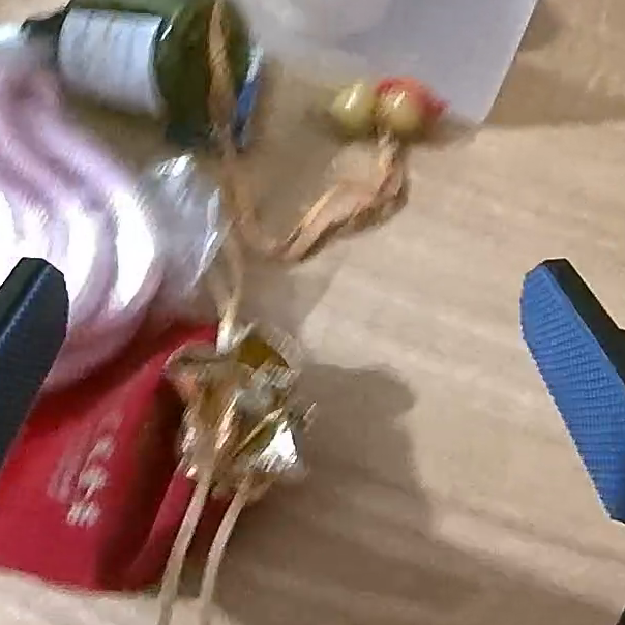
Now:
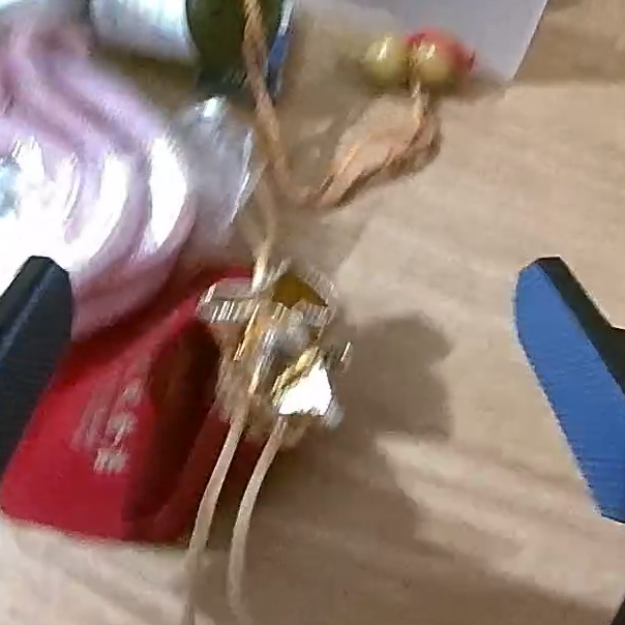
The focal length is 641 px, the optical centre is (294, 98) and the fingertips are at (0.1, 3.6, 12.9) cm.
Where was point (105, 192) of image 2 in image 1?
[73, 250]
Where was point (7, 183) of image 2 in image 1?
out of view
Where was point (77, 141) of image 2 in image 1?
[46, 197]
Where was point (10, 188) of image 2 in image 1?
out of view
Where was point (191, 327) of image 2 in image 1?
[160, 384]
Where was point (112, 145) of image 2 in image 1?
[80, 201]
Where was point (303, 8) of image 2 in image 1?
[272, 54]
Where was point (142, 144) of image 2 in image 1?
[110, 201]
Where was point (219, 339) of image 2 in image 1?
[186, 396]
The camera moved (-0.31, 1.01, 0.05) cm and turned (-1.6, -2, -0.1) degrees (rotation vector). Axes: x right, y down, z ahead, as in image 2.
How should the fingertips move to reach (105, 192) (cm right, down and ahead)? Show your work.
Same point in image 1: (73, 250)
Lens distortion: too large to triangulate
Depth ≈ 14.8 cm
Right of the camera ≈ -4.6 cm
Down from the camera ≈ 2.3 cm
From the fingertips = (right, down, depth) - fingertips = (-4.6, 2.3, 14.8) - (0.1, 3.6, 12.9) = (-4.7, -1.3, 1.9) cm
Between the fingers? no
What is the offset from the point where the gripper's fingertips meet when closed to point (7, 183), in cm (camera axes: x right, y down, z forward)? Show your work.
Same point in image 1: out of view, so can't triangulate
Depth ≈ 15.1 cm
Right of the camera ≈ -7.3 cm
Down from the camera ≈ 2.2 cm
From the fingertips = (right, down, depth) - fingertips = (-7.3, 2.2, 15.1) - (0.1, 3.6, 12.9) = (-7.4, -1.4, 2.2) cm
Between the fingers? no
